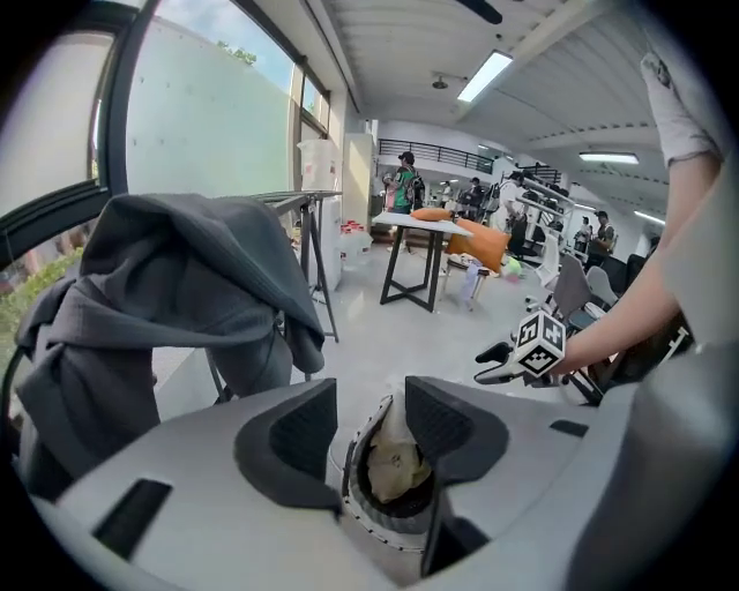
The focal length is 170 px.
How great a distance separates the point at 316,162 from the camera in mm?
1139

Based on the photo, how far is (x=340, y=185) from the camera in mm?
2410

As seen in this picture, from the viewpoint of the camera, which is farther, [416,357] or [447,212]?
[447,212]

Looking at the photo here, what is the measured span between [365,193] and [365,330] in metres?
2.161

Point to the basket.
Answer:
(361,507)

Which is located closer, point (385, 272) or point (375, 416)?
point (375, 416)

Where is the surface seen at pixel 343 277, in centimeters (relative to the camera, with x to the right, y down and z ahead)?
(-30.1, -19.6, 196.8)

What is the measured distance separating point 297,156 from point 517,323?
287.8 cm

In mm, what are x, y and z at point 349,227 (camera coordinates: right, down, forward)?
(-254, -824, 2060)

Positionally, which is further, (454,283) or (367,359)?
(454,283)

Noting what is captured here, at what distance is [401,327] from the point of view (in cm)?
132.1

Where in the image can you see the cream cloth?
(400,462)

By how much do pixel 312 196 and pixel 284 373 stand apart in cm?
42.6

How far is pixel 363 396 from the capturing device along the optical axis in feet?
2.731

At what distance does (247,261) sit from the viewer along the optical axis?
139mm

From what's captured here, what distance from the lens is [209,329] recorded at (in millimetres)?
108

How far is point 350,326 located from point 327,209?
36.96 inches

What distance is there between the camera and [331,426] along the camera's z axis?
0.290 feet

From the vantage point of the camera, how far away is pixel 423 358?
107.4cm
